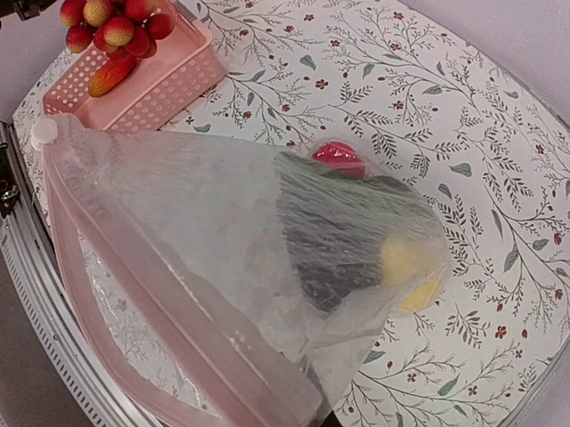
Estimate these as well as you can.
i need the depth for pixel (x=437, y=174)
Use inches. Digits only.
13.3
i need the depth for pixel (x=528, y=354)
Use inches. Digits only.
10.6
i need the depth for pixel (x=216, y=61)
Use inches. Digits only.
14.9
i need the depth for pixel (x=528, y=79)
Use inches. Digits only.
13.3
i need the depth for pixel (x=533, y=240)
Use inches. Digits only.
11.8
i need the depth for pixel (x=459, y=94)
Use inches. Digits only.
13.9
